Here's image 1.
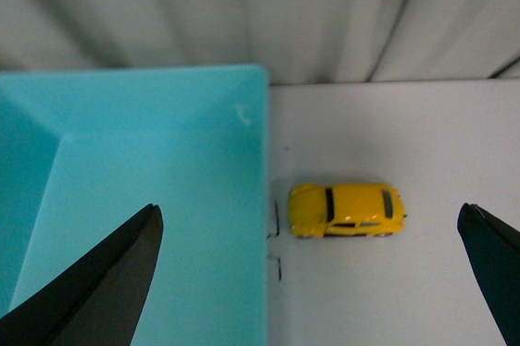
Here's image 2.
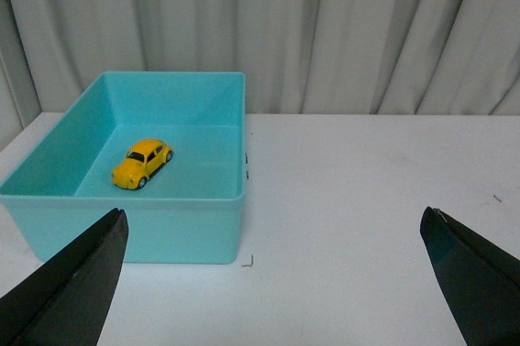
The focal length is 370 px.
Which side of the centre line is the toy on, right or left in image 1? right
